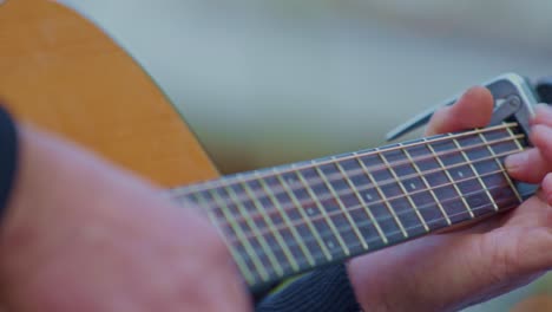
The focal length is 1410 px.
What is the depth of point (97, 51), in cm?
139.6
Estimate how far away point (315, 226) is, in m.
1.255
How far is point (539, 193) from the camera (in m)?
1.537
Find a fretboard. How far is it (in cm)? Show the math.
Pixel: (356, 201)
Edge pixels: (222, 229), (523, 148)
Size in pixels = √((523 − 222)² + (229 − 148)²) = 312 px
Physical size ≈ 29.0 cm
Depth = focal length × physical size / size in pixels = 1410 × 29.0 / 312 = 131.1 cm
